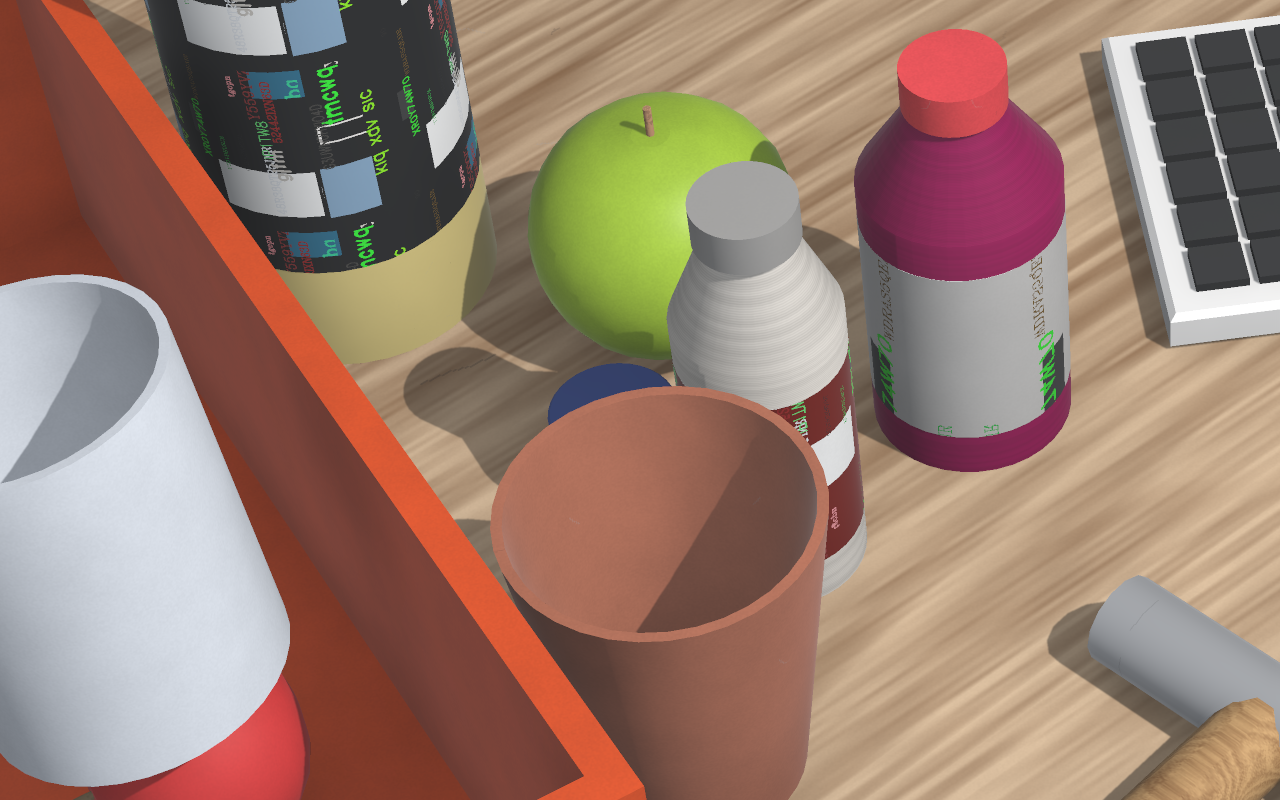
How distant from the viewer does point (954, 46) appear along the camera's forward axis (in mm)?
1000

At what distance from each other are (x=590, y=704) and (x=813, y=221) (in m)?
0.256

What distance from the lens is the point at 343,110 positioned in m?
1.056

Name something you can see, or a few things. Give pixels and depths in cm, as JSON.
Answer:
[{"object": "bottle", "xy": [964, 263], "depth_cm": 100.8}]

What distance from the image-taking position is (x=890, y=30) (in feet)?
3.965

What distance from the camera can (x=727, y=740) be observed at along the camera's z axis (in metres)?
0.950

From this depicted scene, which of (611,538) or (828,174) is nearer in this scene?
(611,538)

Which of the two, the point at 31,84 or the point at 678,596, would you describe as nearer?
the point at 678,596

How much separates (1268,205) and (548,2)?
26.7 centimetres

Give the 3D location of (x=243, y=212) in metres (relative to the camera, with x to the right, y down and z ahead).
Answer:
(-0.119, -0.056, 1.091)

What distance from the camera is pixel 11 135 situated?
115.0 cm

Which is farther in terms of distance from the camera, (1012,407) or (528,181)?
(528,181)

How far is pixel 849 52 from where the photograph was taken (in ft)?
3.948

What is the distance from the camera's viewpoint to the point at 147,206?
1064 millimetres

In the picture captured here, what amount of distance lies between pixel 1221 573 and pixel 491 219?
26.3 centimetres

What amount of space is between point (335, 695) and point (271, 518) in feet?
0.240

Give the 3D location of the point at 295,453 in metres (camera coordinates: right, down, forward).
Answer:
(-0.096, 0.015, 1.019)

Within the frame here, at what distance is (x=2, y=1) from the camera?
111.6cm
